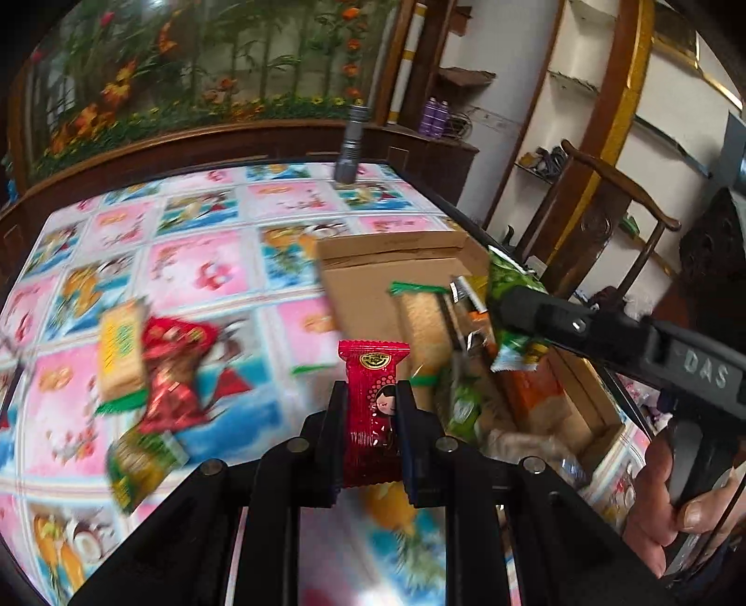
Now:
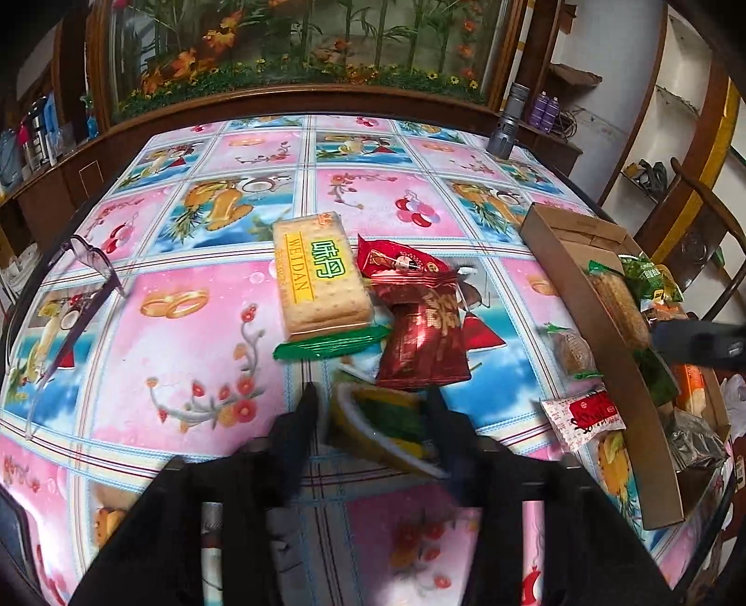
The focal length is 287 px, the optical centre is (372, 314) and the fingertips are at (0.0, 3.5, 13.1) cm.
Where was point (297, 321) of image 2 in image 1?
[107, 389]
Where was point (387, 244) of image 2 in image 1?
[163, 320]
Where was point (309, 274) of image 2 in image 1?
[113, 354]
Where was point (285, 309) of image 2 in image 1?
[102, 380]
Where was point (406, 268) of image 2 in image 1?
[169, 339]
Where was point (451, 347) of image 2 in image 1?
[184, 401]
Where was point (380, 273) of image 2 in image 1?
[154, 346]
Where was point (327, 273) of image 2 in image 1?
[122, 351]
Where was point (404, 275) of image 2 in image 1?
[167, 345]
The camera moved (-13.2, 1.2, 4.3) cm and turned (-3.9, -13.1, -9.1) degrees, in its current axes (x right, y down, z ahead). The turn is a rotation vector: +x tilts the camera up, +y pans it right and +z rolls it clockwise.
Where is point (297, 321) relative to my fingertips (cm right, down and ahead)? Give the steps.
Match in image 1: (107, 389)
Lens distortion: too large to triangulate
Depth by eye ≈ 14.1 cm
Right of the camera = (x - centre x) * depth / focal length = (297 - 372) * 14.1 / 287 = -3.7 cm
Down from the camera = (y - centre y) * depth / focal length = (321 - 314) * 14.1 / 287 = 0.3 cm
From the fingertips = (right, down, depth) - fingertips = (-3.7, 0.3, 14.1) - (0.0, 3.5, 13.1) = (-3.7, -3.2, 1.0) cm
Would closing now pinch that exact spot? no
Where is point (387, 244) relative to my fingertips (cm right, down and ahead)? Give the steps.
Match in image 1: (163, 320)
Lens distortion: too large to triangulate
Depth by eye ≈ 18.2 cm
Right of the camera = (x - centre x) * depth / focal length = (387 - 372) * 18.2 / 287 = 1.0 cm
Down from the camera = (y - centre y) * depth / focal length = (244 - 314) * 18.2 / 287 = -4.4 cm
From the fingertips = (right, down, depth) - fingertips = (1.0, -4.4, 18.2) - (0.0, 3.5, 13.1) = (1.0, -7.9, 5.1) cm
Would closing now pinch that exact spot? no
